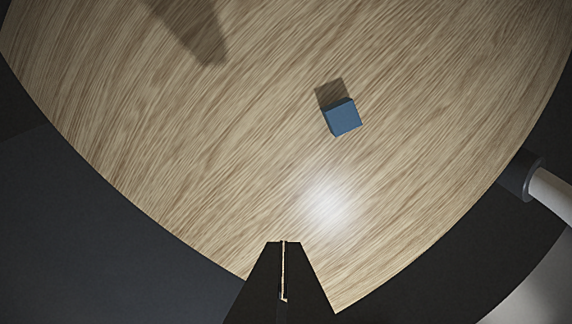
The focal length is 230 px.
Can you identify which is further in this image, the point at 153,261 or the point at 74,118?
the point at 153,261

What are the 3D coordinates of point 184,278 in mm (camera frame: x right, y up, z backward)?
(-257, -293, -501)

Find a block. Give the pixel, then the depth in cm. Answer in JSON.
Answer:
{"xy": [341, 116], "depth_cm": 20.1}

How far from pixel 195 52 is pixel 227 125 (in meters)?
0.079

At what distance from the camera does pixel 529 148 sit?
1.166 meters

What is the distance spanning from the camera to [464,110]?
22.3cm

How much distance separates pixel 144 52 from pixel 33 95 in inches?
8.49

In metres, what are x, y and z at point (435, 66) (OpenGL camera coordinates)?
(0.162, 0.105, -0.205)

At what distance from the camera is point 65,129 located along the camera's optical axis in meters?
0.205

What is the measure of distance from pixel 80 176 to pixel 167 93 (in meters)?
0.496

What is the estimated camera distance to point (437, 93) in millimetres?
215

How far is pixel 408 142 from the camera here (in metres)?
0.235

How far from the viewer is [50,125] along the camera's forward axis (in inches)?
17.07

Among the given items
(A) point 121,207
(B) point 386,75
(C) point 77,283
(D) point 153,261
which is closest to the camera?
(B) point 386,75

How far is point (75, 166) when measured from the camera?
448 mm

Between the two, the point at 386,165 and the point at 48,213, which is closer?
the point at 386,165

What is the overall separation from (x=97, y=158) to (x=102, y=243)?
305 mm

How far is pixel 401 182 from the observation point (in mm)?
252
